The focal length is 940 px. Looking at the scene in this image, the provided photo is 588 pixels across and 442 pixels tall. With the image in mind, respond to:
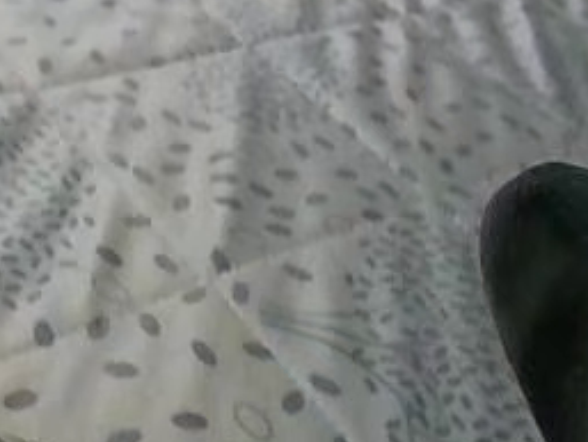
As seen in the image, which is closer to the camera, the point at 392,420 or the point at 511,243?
the point at 511,243

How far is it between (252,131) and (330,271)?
6.8cm

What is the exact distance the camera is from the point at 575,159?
0.377 meters

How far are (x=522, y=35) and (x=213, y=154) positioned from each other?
20.3 cm

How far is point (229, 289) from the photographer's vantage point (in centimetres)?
26.8

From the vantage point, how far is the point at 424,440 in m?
0.248

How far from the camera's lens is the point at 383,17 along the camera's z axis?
425mm

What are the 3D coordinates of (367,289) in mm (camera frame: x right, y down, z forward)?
(21, 20, 285)

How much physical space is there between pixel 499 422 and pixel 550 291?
17.7 cm

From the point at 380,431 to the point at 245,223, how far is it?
3.09 inches

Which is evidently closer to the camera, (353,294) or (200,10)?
(353,294)

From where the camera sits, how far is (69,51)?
1.100 ft

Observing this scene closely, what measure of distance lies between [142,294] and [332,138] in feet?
0.364

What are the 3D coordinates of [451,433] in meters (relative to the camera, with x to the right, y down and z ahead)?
(0.040, 0.055, 0.253)

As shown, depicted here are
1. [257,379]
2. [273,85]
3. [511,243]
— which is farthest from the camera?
[273,85]

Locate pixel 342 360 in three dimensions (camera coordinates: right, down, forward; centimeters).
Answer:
(1.2, 3.8, 26.0)

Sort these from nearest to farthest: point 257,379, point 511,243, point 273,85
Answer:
point 511,243, point 257,379, point 273,85

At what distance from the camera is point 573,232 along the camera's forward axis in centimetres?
9.3

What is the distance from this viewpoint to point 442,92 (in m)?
0.388

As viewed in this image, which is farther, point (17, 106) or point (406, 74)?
point (406, 74)

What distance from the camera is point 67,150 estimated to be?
293 mm

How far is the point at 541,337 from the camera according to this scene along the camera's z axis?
95mm

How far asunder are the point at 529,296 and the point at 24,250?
186 mm
